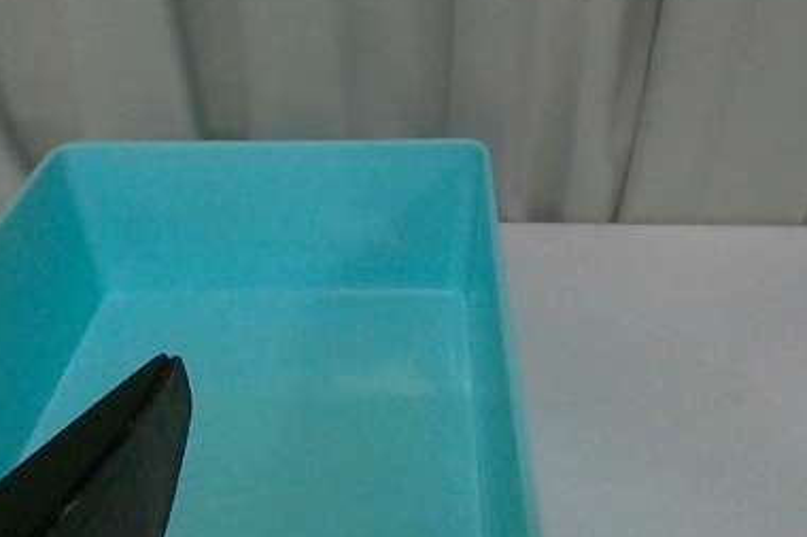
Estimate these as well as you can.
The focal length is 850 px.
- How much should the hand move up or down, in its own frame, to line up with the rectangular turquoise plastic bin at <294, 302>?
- down by 247 mm
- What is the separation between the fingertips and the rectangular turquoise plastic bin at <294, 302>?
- 422 mm
